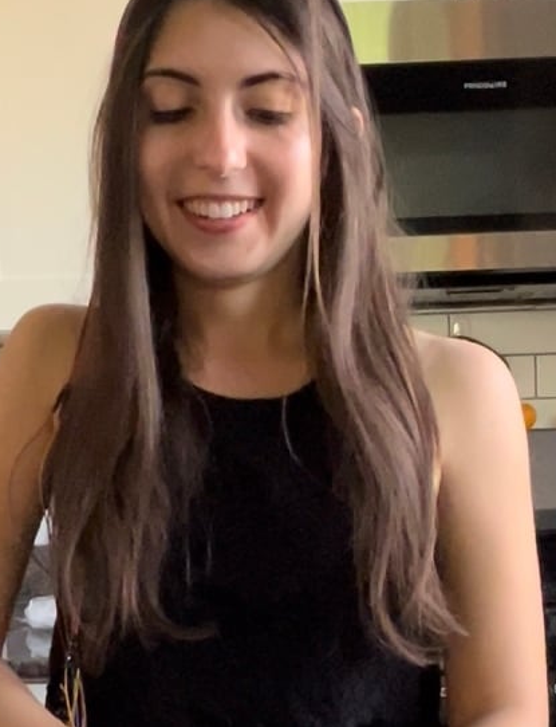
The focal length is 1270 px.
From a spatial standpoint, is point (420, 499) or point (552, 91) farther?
point (552, 91)

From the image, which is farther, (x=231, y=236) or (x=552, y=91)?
(x=552, y=91)

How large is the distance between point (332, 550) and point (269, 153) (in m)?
0.28

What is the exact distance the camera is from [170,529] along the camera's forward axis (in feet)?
2.99

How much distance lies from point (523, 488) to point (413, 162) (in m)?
0.95

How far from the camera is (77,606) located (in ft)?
2.93

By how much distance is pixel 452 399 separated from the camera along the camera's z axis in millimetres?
964

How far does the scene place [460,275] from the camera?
1.91 metres

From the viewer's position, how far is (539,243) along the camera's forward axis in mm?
1807

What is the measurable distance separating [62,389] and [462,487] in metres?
0.31

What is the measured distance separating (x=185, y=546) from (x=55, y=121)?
107 centimetres

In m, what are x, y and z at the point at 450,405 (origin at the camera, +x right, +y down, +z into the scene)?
(0.13, 0.03, 0.96)

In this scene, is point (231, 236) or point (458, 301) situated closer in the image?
point (231, 236)

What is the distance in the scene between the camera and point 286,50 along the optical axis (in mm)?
891

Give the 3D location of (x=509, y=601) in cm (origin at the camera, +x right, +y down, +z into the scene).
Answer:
(17, 17, 90)

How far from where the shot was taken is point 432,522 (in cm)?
91

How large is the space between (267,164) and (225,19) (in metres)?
0.10

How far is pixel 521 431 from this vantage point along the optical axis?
3.21ft

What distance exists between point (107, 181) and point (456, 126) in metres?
0.98

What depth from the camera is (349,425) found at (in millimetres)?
909

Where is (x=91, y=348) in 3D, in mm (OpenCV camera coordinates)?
(-137, -11, 933)
